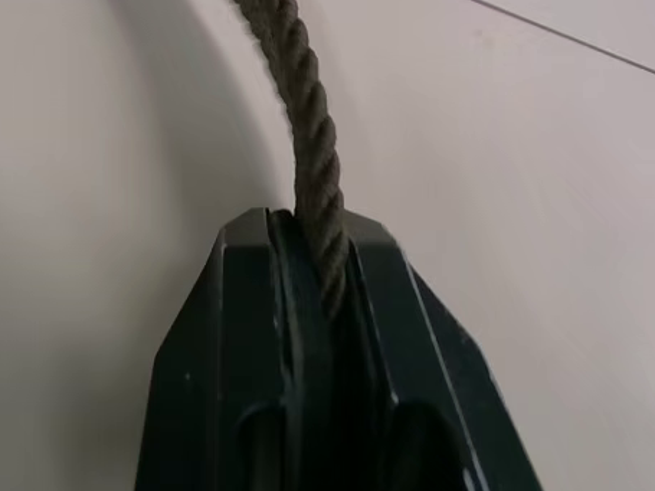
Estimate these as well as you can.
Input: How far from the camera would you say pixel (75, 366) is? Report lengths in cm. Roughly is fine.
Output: 8 centimetres
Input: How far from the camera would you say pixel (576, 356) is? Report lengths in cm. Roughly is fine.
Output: 11 centimetres
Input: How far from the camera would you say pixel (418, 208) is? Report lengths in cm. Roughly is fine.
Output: 11 centimetres
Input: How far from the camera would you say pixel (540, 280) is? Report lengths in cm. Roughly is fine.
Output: 11 centimetres
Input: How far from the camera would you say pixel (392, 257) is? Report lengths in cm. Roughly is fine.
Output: 7 centimetres
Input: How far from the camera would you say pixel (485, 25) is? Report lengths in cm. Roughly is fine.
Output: 14 centimetres
